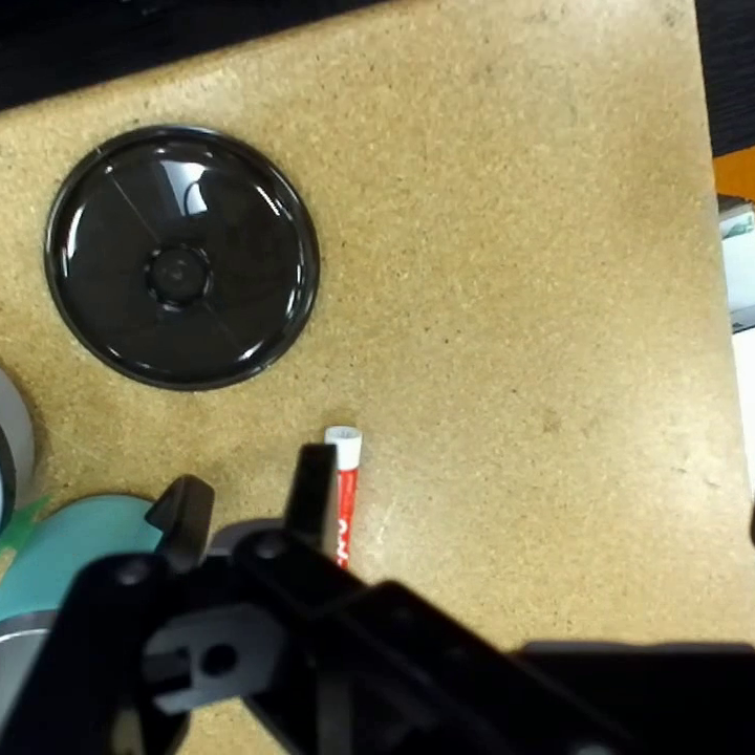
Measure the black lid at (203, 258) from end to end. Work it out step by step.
True size ≈ 12.0 cm
Edges: (45, 258), (317, 258)
Size in the image = 317 − 45 = 272 px
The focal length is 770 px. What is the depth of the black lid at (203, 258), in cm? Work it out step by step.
Depth = focal length × true size / size in the image = 770 × 12.0 / 272 = 34.0 cm
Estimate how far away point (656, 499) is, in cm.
43.6
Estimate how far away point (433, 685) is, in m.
0.081
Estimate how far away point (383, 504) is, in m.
0.417
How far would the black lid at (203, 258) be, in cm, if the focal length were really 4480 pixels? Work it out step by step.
Depth = focal length × true size / size in the image = 4480 × 12.0 / 272 = 197.6 cm
